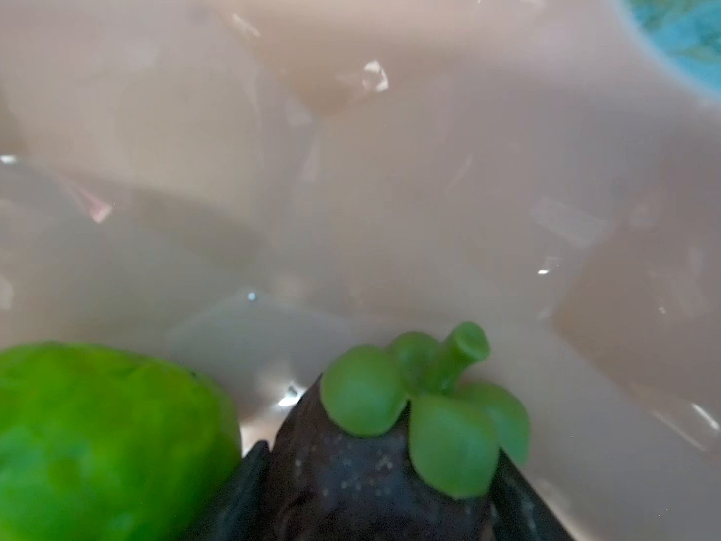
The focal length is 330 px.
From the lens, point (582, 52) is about 71 mm away.
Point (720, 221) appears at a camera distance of 71 mm.
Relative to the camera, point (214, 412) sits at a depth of 79 mm.
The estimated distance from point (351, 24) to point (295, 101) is 16 mm.
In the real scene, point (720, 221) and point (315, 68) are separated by 93 mm, point to point.
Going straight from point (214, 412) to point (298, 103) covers 68 mm.
